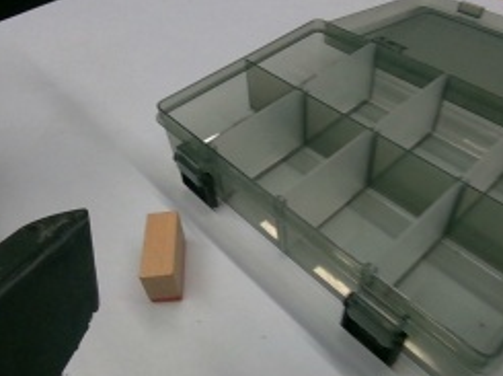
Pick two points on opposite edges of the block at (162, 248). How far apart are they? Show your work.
Real size: about 4.1 cm
Endpoints: (162, 212), (162, 301)
Size in pixels = 301 - 212 = 89 px
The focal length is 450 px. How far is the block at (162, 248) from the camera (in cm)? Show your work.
Distance from the camera = focal length * real size / size in pixels = 450 * 4.1 / 89 = 20.7 cm
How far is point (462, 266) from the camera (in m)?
0.21
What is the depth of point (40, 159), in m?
0.28
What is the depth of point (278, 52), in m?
0.28
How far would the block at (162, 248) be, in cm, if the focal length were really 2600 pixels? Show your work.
Distance from the camera = focal length * real size / size in pixels = 2600 * 4.1 / 89 = 119.8 cm
